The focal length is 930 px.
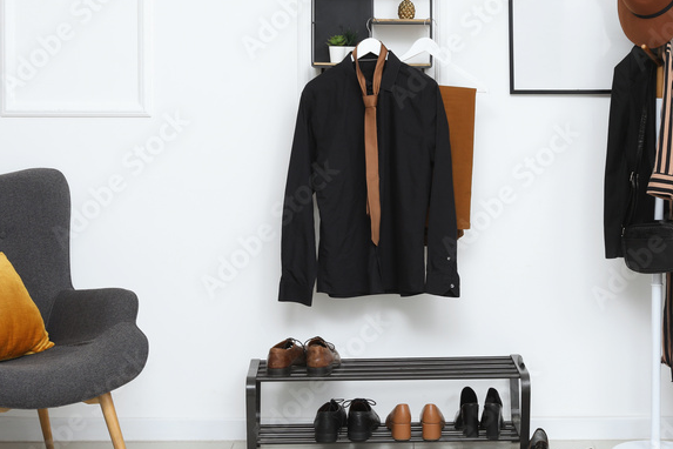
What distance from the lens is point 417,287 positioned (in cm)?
310

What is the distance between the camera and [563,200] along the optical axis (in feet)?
10.7

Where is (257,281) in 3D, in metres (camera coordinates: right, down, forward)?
(-0.28, 0.20, 3.33)

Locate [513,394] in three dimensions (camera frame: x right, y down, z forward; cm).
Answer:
(61, 59, 320)

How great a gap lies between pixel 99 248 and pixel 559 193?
164 cm

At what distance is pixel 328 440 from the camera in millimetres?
3050

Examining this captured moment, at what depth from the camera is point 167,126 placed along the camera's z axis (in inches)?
130

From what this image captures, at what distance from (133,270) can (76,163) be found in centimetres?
42

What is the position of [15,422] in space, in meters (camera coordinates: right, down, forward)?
(-1.13, 0.70, 3.35)

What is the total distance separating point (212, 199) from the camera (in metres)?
3.31

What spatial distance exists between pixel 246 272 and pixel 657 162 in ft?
4.75

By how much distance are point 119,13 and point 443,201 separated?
4.27ft

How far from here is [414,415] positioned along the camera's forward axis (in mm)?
3333

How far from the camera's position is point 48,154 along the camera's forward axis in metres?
3.32

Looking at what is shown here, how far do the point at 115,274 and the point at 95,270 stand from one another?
0.07m

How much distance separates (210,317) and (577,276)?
1.31m

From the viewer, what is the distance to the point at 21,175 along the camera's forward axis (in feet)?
10.3

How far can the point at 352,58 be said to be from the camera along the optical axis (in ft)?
10.3
